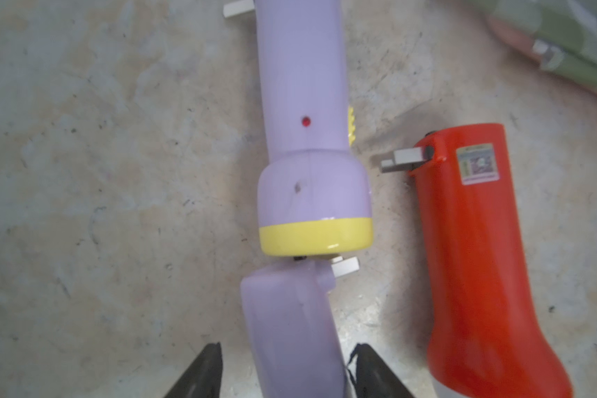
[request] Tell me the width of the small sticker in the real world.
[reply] about 1.5 centimeters
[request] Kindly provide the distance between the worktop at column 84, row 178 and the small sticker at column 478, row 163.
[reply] about 17.1 centimeters
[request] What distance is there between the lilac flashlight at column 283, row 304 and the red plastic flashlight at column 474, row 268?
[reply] about 7.8 centimeters
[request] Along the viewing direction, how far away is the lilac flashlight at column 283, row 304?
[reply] about 8.4 centimeters
